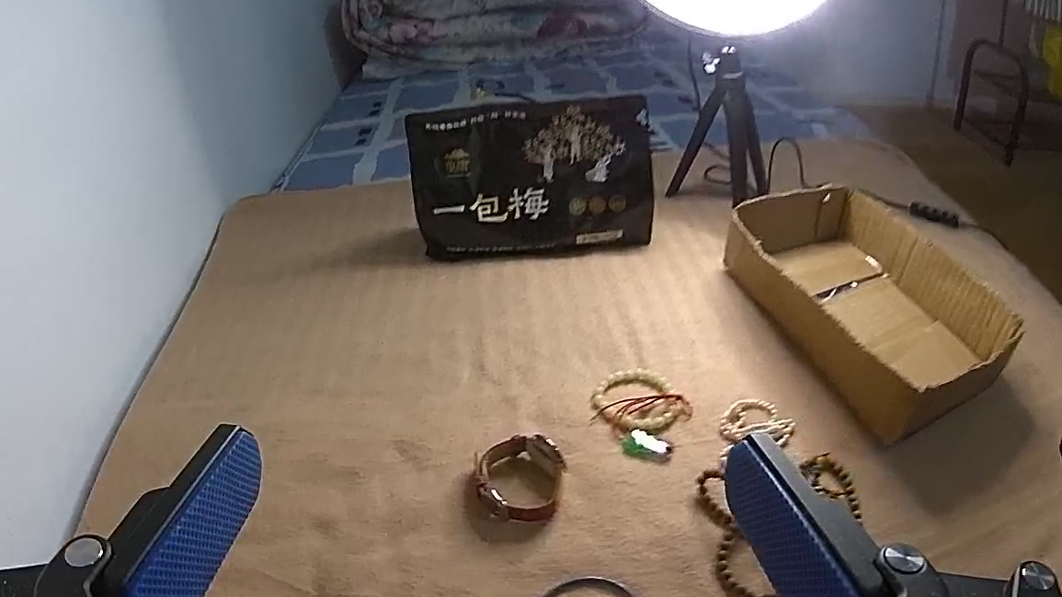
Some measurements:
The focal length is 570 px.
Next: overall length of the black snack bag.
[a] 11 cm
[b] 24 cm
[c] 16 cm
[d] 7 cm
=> [b] 24 cm
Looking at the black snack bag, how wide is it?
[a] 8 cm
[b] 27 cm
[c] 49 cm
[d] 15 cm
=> [d] 15 cm
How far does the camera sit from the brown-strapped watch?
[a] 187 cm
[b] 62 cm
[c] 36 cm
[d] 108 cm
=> [c] 36 cm
